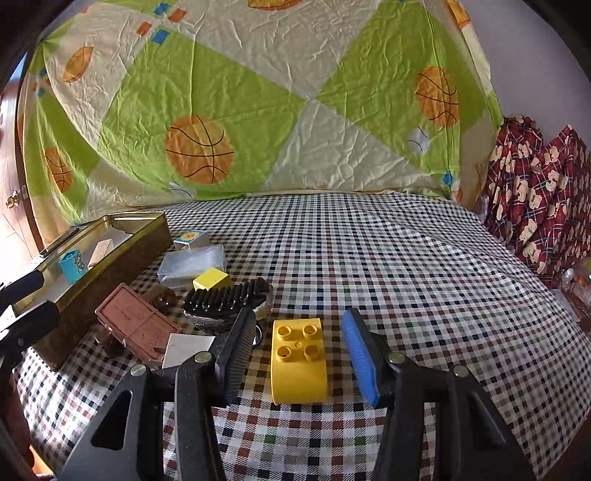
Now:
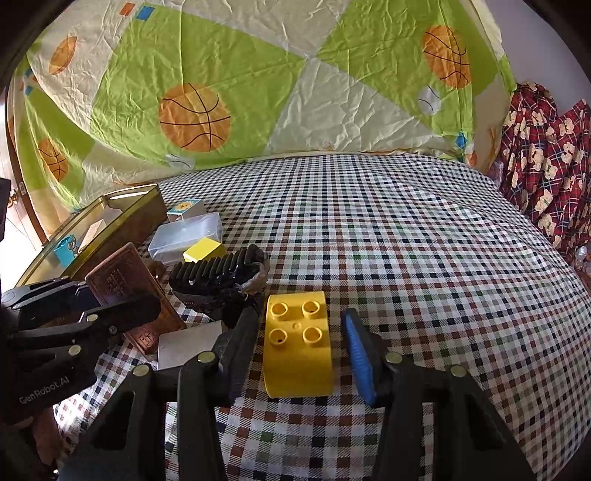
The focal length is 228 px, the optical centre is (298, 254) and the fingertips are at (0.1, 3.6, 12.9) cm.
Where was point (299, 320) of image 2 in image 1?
[300, 340]
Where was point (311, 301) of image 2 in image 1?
[310, 325]
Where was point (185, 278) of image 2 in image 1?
[199, 304]
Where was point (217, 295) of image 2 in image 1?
[226, 319]
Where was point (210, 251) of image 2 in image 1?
[219, 280]
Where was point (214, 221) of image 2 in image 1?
[219, 252]
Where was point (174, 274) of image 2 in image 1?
[188, 299]
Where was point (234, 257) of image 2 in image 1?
[244, 287]
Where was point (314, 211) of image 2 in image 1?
[309, 248]
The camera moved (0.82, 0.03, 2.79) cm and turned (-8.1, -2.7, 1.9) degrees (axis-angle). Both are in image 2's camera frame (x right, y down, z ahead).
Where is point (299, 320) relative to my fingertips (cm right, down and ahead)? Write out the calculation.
In image 1: (300, 340)
Lens distortion: too large to triangulate
Depth by eye ~ 10.5 cm
Right of the camera = (x - centre x) * depth / focal length = (299 - 298) * 10.5 / 228 = 0.0 cm
Down from the camera = (y - centre y) * depth / focal length = (320 - 254) * 10.5 / 228 = 3.0 cm
Offset = (right, down, depth) - fingertips = (0.0, 3.0, 10.5) - (0.1, 3.6, 12.9) = (-0.1, -0.6, -2.4) cm
Would closing now pinch that exact spot? maybe
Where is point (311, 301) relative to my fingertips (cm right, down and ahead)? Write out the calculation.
In image 1: (310, 325)
Lens distortion: small
Corrected for the turn = (310, 325) rotated by (8.1, 2.7, -1.9) degrees = (322, 291)
Parallax in x = 322 - 311 = 11 px
Pixels from centre = 322 - 298 = 24 px
Depth = (focal length * move right - pixels from centre * move ahead) / parallax = (228 * 0.82 - 24 * 2.79) / 11 = (186.96 - 66.96) / 11 = 120 / 11 = 10.9 cm
Right of the camera = (x - centre x) * depth / focal length = (311 - 298) * 10.9 / 228 = 0.6 cm
Down from the camera = (y - centre y) * depth / focal length = (301 - 254) * 10.9 / 228 = 2.2 cm
Offset = (right, down, depth) - fingertips = (0.6, 2.2, 10.9) - (0.1, 3.6, 12.9) = (0.5, -1.4, -2.0) cm
Would closing now pinch that exact spot? no
